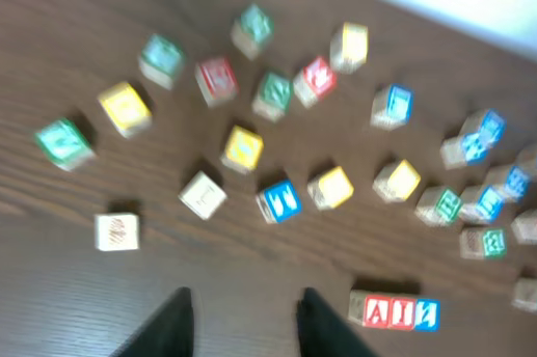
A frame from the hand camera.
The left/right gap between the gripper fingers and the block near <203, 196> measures 3.6 cm to the left.
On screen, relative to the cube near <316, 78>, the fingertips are lower.
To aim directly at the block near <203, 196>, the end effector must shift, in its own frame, down.
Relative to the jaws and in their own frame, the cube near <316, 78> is 7.6 cm to the right, 2.0 cm up and 29.3 cm forward.
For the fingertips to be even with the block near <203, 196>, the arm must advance 20.2 cm.
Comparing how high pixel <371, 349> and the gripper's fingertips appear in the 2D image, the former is lower.
